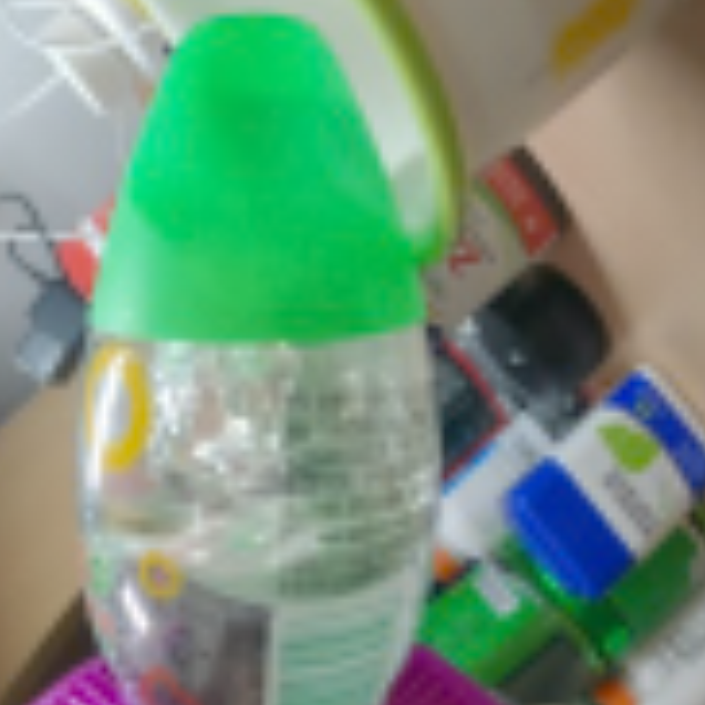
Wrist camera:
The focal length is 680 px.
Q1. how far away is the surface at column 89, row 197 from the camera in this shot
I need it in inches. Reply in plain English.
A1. Along the camera's viewing axis, the surface at column 89, row 197 is 21.8 in out.

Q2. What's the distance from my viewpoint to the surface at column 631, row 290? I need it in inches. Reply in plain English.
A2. Relative to the camera, the surface at column 631, row 290 sits at a depth of 9.6 in.

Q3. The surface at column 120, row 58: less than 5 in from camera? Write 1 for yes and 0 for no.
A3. 0

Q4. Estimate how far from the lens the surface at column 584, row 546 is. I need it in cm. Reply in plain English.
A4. The range from the camera to the surface at column 584, row 546 is 24.3 cm.

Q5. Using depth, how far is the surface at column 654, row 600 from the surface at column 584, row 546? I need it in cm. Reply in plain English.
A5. Measured point to point, the surface at column 654, row 600 and the surface at column 584, row 546 are 8.8 cm apart.

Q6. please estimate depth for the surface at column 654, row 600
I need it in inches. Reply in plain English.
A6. The range from the camera to the surface at column 654, row 600 is 11.4 in.

